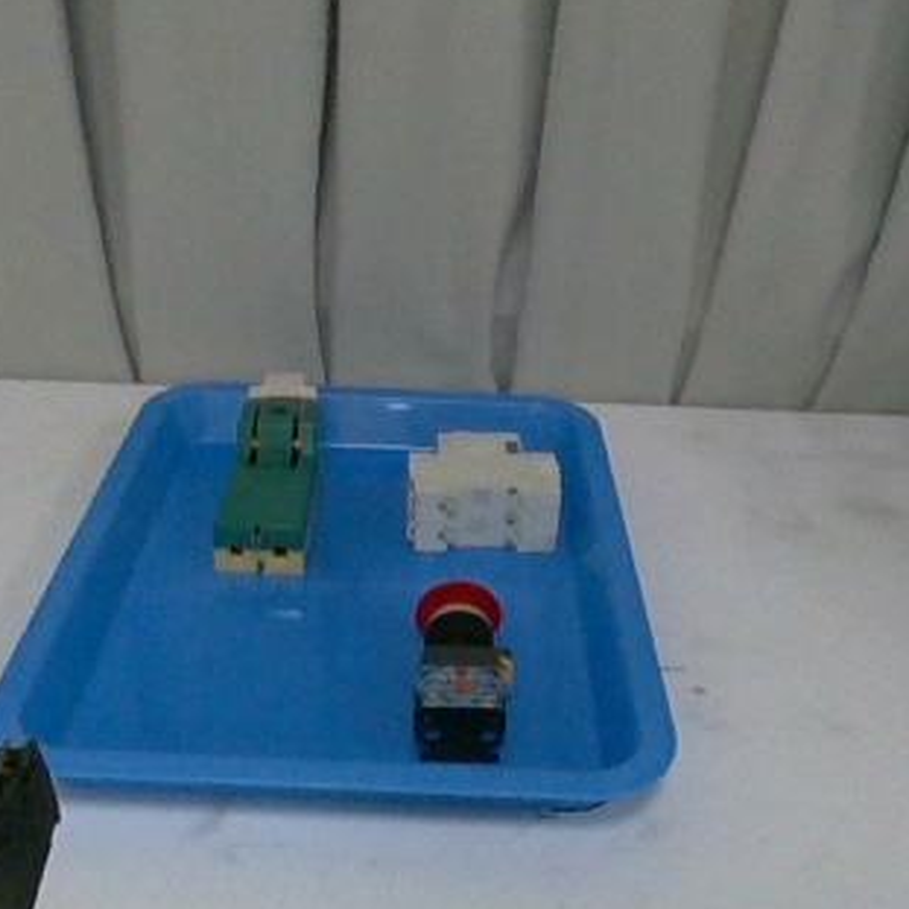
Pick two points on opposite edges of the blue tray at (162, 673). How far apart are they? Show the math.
Physical size: about 25.9 cm
Edges: (54, 581), (640, 607)
Size in pixels = sqrt((640 - 54)^2 + (607 - 581)^2) = 587 px
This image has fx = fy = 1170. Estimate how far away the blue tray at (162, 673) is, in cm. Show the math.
Depth = focal length * physical size / size in pixels = 1170 * 25.9 / 587 = 51.6 cm
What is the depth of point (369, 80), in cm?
63.1
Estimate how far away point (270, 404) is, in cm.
62.6
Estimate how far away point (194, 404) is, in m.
0.684
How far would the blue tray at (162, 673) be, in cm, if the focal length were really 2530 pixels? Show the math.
Depth = focal length * physical size / size in pixels = 2530 * 25.9 / 587 = 111.6 cm
